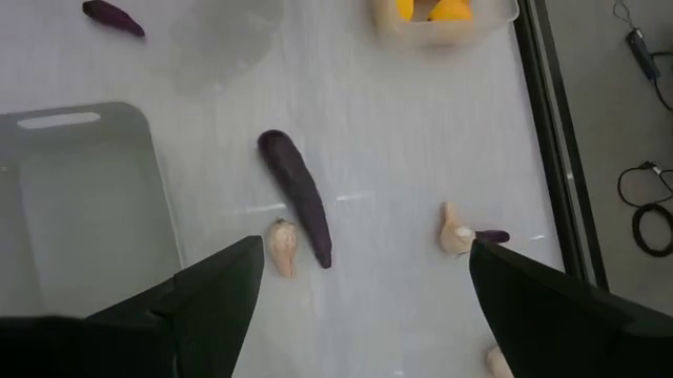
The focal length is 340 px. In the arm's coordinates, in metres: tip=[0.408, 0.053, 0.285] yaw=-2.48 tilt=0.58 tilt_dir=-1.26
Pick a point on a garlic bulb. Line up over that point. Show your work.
Garlic bulb: at (284, 229)
Where the gripper would land: (291, 252)
Gap right in the image ≈ -0.009 m
Gap up in the image ≈ 0.024 m
Image right, in the arm's axes = (cos(yaw), sin(yaw)) = (cos(-2.48), sin(-2.48)) = (-0.789, -0.614)
Image up, in the arm's axes = (-sin(yaw), cos(yaw)) = (0.614, -0.789)
Move = gap right * image right + gap up * image up = -0.009 * (-0.789, -0.614) + 0.024 * (0.614, -0.789) = (0.022, -0.013) m
New position = tip + move = (0.408, 0.053) + (0.022, -0.013) = (0.430, 0.040) m
Length of the move = sqrt(0.022^2 + (-0.013)^2) = 0.026 m
Lined up already (within 0.02 m)? 0.026 >= 0.02, so no
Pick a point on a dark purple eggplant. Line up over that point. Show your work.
Dark purple eggplant: at (281, 155)
Where the gripper would land: (291, 252)
Gap right in the image ≈ -0.016 m
Gap up in the image ≈ 0.102 m
Image right, in the arm's axes = (cos(yaw), sin(yaw)) = (cos(-2.48), sin(-2.48)) = (-0.789, -0.614)
Image up, in the arm's axes = (-sin(yaw), cos(yaw)) = (0.614, -0.789)
Move = gap right * image right + gap up * image up = -0.016 * (-0.789, -0.614) + 0.102 * (0.614, -0.789) = (0.075, -0.071) m
New position = tip + move = (0.408, 0.053) + (0.075, -0.071) = (0.483, -0.018) m
Length of the move = sqrt(0.075^2 + (-0.071)^2) = 0.103 m
Lined up already (within 0.02 m)? 0.103 >= 0.02, so no
